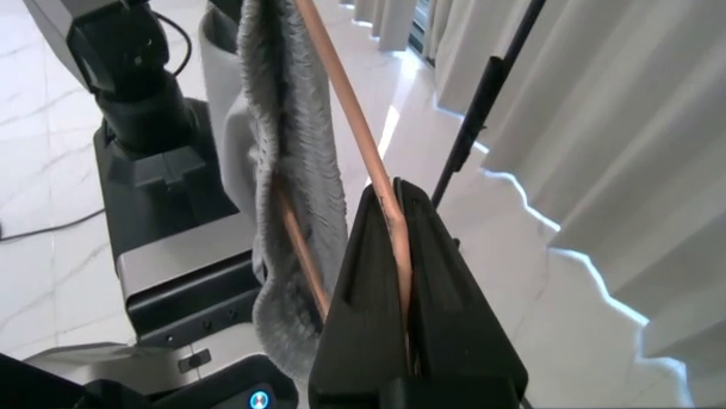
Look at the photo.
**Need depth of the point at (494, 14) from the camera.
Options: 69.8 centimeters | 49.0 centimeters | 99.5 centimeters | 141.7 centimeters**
141.7 centimeters

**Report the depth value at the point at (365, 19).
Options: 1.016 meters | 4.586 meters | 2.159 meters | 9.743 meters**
2.159 meters

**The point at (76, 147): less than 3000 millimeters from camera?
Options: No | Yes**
Yes

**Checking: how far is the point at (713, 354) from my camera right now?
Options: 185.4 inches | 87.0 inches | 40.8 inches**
40.8 inches

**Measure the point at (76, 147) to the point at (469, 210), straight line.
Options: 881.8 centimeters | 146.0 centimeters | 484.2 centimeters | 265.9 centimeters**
146.0 centimeters

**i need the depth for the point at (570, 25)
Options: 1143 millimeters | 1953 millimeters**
1143 millimeters

